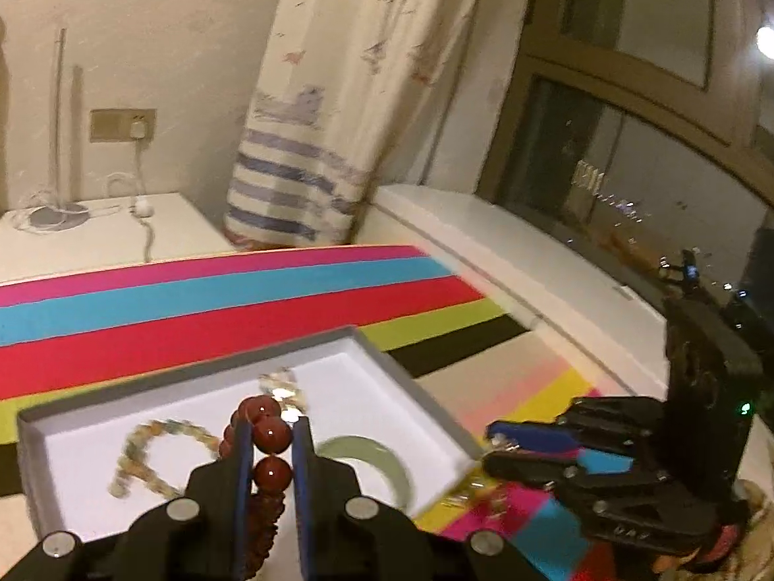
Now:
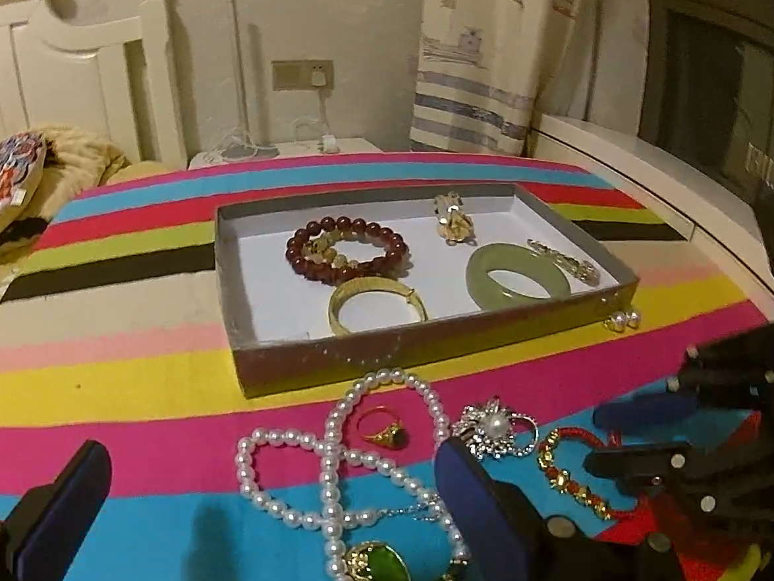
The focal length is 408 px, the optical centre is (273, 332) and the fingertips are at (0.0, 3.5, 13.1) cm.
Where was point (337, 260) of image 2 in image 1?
[154, 484]
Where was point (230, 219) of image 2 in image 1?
[34, 421]
